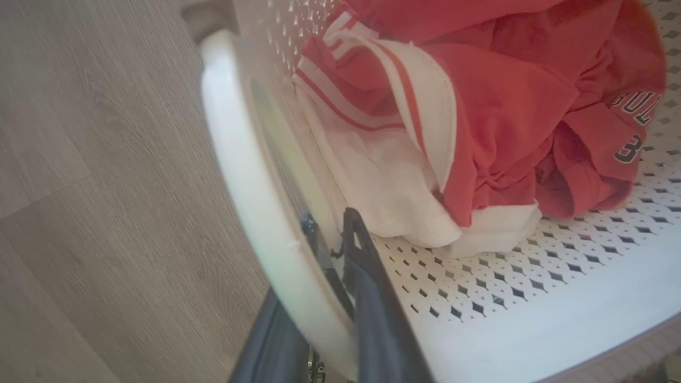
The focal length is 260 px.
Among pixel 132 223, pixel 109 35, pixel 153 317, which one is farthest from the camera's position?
pixel 153 317

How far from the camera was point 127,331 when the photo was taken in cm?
44.0

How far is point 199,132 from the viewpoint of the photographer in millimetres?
376

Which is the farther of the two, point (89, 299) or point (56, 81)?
point (89, 299)

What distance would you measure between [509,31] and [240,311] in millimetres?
511

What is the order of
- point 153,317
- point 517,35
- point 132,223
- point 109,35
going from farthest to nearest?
point 153,317
point 132,223
point 109,35
point 517,35

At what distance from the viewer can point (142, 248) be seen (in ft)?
1.33

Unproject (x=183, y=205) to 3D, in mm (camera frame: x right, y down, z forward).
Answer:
(-238, 37, 397)

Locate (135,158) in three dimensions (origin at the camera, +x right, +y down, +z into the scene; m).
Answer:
(-0.297, -0.034, 0.375)

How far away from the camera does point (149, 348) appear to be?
17.80 inches

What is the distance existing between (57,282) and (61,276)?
0.049 feet

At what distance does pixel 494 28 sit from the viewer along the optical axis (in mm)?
138

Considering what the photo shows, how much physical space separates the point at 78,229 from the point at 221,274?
9.04 inches

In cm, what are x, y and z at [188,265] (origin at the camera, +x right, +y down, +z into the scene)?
(-24.5, 13.8, 42.0)

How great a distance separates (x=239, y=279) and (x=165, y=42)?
0.37 meters

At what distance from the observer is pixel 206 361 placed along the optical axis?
1.536 ft

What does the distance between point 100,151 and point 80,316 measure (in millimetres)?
299

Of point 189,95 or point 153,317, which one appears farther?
point 153,317

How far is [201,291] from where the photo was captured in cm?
43.2

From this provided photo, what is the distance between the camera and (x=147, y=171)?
381mm

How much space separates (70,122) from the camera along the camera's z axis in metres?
0.35

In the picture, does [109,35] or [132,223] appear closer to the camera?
[109,35]
